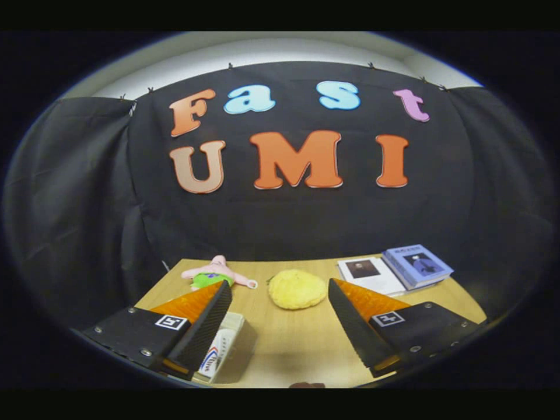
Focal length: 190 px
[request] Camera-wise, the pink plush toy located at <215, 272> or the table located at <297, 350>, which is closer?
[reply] The table.
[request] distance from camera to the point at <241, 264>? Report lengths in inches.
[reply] About 30.8 inches.
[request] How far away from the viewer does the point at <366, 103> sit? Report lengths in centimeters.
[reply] About 67.7 centimeters.
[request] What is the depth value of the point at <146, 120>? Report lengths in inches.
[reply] About 29.4 inches.
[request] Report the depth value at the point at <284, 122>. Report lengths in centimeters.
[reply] About 74.6 centimeters.
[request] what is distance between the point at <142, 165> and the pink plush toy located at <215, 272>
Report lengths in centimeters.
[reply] About 78.8 centimeters.
